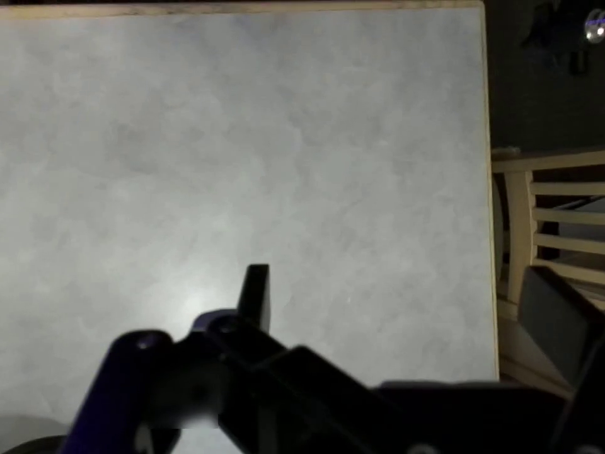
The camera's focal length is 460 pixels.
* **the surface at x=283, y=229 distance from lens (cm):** 52
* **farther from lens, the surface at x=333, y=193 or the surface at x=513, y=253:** surface at x=513, y=253
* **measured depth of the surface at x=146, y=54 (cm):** 45
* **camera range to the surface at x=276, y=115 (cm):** 50
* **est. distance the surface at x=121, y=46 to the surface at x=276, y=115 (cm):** 16
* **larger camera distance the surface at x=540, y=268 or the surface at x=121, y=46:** surface at x=121, y=46
